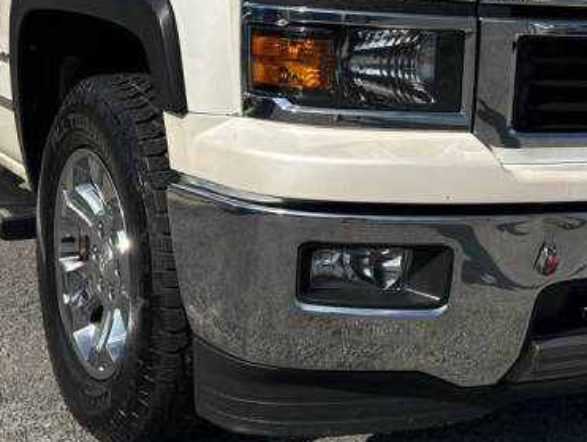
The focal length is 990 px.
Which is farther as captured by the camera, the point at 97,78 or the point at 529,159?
the point at 97,78

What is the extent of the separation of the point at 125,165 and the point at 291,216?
0.55 m

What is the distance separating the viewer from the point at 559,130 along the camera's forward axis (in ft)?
6.19

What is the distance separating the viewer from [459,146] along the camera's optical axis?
1.77m

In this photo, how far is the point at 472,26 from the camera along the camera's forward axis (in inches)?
69.3

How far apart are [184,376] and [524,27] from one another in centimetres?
101

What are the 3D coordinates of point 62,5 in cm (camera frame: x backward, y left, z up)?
(-246, 57, 53)

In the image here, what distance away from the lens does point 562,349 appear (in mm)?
1926

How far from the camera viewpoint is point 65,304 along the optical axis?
261 centimetres

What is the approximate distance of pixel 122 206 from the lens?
218cm

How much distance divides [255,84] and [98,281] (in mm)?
867

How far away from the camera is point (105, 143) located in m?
2.24

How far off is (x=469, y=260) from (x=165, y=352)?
0.69 meters

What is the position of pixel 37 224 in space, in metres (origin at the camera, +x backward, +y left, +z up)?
(-2.75, 0.69, -0.01)

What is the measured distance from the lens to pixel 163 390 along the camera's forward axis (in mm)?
2147

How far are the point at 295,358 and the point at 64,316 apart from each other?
95 cm

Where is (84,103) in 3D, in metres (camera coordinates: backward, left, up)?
(-2.33, 0.49, 0.27)

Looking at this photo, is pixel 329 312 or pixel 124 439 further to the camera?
pixel 124 439

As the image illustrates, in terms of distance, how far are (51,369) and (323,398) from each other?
125 centimetres

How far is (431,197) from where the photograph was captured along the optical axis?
5.71 ft
